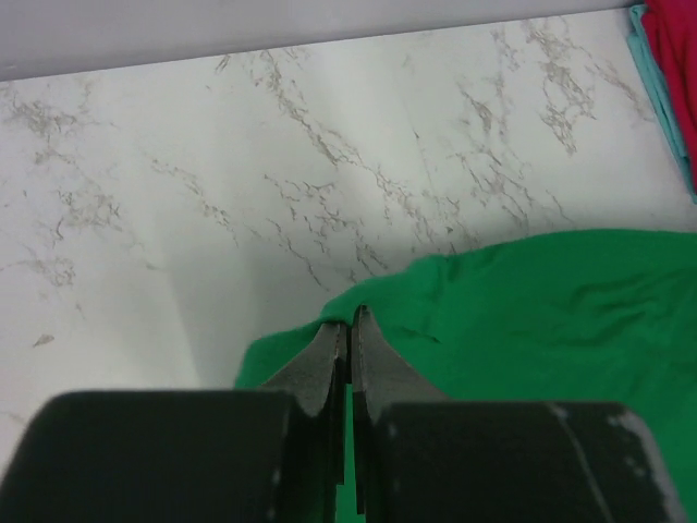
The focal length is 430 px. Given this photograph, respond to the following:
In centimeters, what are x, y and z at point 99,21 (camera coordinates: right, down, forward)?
(-15.7, -14.8, 25.9)

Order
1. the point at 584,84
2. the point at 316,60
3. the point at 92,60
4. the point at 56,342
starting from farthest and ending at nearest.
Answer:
the point at 584,84, the point at 316,60, the point at 92,60, the point at 56,342

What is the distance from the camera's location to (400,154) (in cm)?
34.8

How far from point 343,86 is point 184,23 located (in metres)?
0.12

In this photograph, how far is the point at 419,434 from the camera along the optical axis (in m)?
0.03

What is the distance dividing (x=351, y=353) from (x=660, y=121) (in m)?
0.48

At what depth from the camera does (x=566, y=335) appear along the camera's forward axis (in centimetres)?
34.3

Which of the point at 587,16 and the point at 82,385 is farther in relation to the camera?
the point at 587,16

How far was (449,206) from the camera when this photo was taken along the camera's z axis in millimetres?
353

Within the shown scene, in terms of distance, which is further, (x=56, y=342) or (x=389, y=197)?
(x=389, y=197)

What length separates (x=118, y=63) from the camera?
299 mm

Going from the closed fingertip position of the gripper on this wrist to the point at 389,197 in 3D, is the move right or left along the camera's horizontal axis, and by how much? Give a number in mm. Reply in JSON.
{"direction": "right", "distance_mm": 29}

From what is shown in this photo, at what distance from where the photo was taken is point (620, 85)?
424 millimetres

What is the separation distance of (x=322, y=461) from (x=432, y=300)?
0.930ft

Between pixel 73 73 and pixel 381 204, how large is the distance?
0.23 metres

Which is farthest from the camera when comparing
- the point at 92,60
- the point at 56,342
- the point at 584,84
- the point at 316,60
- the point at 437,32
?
the point at 584,84

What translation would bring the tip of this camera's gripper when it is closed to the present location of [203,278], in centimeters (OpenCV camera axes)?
(-10.3, -0.8, 14.5)

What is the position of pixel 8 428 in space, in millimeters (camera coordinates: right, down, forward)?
(-208, 99, 253)

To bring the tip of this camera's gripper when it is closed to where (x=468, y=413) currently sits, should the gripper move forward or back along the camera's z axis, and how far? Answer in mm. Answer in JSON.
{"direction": "back", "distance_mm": 117}

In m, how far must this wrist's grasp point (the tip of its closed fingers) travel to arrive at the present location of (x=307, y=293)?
0.17

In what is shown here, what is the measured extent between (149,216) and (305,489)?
0.921 ft

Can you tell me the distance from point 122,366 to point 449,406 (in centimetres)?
29.3

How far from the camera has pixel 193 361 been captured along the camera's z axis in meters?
0.29

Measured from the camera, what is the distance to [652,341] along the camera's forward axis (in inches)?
13.63

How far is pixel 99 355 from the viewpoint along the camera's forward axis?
0.889ft

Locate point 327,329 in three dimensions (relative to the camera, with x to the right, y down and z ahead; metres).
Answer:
(-0.008, 0.018, 0.119)

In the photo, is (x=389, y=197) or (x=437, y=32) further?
(x=437, y=32)
